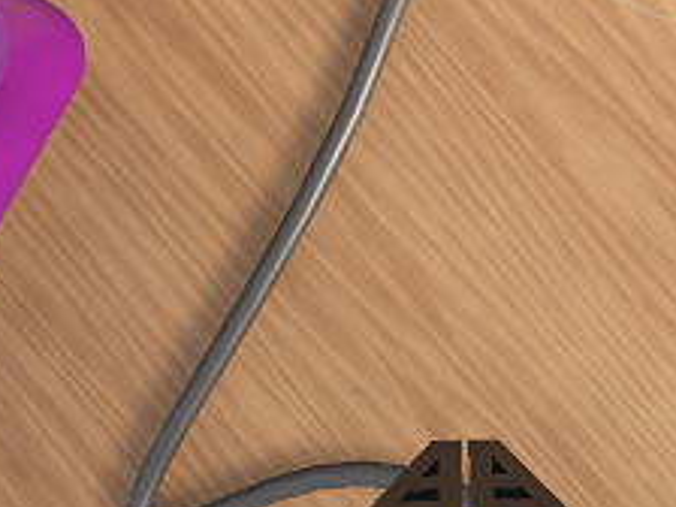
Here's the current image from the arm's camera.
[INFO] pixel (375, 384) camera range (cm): 24.9
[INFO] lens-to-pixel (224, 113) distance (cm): 25.2
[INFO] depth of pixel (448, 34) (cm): 24.0
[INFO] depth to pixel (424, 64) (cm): 24.1
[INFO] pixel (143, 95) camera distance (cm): 25.6
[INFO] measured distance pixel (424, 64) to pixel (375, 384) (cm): 6.5
